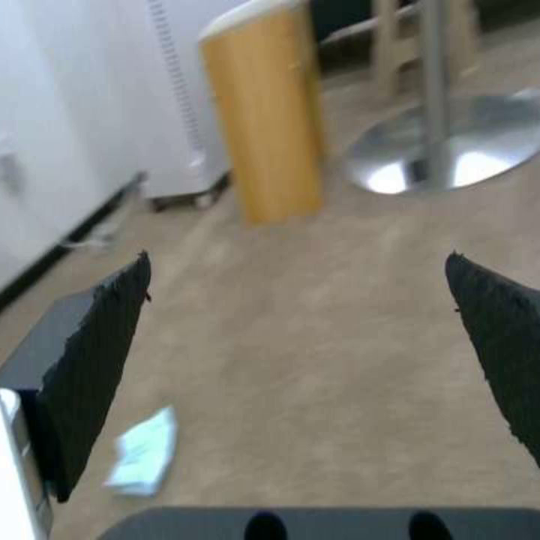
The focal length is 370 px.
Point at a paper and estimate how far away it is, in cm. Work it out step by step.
Position in the image: (142, 454)
Opposite edges: (116, 442), (173, 458)
Apparent size = √((173 - 116)² + (458 - 442)²) = 59 px
Physical size ≈ 10.4 cm
Depth = focal length × physical size / apparent size = 370 × 10.4 / 59 = 65.2 cm
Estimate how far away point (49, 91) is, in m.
1.402
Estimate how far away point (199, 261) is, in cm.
104.9
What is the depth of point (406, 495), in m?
0.452
